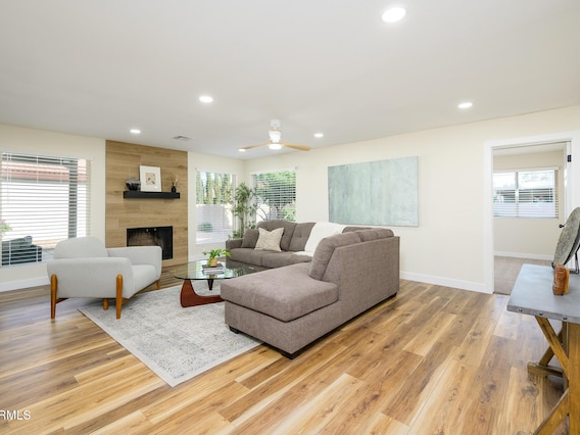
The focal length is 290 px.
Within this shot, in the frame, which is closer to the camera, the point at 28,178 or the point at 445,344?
the point at 445,344

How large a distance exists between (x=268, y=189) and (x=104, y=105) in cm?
412

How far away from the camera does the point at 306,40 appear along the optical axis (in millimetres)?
2165

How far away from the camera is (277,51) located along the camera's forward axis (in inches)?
91.4

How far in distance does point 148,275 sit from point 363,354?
9.07ft

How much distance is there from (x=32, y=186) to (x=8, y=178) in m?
0.29

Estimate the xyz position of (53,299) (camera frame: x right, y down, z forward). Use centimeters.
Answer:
(-260, 90, 315)

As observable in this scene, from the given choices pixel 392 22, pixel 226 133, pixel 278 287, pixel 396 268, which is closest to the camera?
pixel 392 22

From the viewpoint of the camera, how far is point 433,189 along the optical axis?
4.70 m

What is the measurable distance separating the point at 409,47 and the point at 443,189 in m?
2.89

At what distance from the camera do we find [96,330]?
2860mm

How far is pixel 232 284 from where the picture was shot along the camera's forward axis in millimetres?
2742

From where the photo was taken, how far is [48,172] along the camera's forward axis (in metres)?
4.60

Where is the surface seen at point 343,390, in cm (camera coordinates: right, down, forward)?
(36, 115, 195)

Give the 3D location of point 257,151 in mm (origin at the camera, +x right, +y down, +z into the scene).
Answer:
(-715, -1449, 6396)

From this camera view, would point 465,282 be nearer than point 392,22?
No

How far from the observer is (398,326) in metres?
3.02

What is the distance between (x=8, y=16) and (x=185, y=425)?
9.11 ft

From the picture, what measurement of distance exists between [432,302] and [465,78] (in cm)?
261

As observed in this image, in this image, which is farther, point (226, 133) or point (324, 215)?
point (324, 215)

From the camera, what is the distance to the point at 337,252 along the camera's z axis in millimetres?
2802

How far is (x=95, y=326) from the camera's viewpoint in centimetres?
296

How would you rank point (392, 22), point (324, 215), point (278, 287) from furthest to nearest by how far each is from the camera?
point (324, 215) > point (278, 287) > point (392, 22)
